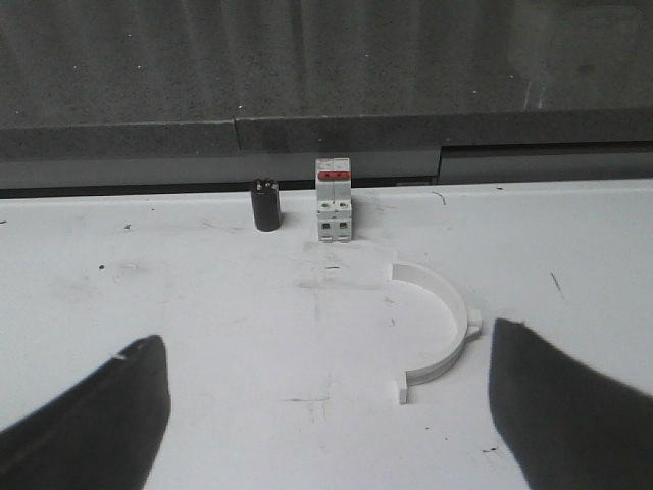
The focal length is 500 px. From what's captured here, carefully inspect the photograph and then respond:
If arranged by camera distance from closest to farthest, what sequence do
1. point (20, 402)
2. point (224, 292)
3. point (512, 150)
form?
point (20, 402) → point (224, 292) → point (512, 150)

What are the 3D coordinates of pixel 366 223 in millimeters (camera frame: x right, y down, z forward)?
(47, -11, 544)

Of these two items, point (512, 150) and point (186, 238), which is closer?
point (186, 238)

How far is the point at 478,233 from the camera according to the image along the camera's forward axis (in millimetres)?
525

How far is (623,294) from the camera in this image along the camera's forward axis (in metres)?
0.456

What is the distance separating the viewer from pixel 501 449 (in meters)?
0.353

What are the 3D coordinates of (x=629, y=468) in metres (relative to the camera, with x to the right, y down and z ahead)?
(0.041, 0.032, 0.068)

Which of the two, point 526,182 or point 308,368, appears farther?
point 526,182

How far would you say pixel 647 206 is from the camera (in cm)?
54.8

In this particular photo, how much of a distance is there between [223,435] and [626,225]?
1.464ft

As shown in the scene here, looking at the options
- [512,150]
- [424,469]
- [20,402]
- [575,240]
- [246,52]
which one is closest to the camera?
[424,469]

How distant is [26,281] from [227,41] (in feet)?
1.336

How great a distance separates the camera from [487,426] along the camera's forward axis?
14.41 inches

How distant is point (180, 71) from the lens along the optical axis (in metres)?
0.629

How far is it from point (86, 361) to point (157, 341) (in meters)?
0.361

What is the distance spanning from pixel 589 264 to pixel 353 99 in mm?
292

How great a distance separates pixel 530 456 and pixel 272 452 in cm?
29.0

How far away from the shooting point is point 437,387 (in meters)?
0.391

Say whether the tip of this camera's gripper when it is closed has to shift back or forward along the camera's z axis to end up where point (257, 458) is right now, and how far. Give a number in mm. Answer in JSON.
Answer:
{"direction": "forward", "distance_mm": 237}

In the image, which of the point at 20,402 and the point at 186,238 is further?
the point at 186,238

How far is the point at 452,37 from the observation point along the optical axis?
68.0 centimetres

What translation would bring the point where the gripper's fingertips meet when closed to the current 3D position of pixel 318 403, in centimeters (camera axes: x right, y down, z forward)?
(-0.6, 9.8, 26.8)

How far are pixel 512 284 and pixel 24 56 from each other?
0.685 metres

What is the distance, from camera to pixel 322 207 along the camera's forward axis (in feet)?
1.633

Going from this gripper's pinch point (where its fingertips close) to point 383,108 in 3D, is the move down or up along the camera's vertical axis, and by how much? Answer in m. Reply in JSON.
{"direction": "up", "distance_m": 0.164}

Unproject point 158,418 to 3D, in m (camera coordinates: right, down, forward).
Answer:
(-0.035, 0.040, 0.109)

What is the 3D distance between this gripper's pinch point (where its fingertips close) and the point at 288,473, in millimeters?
265
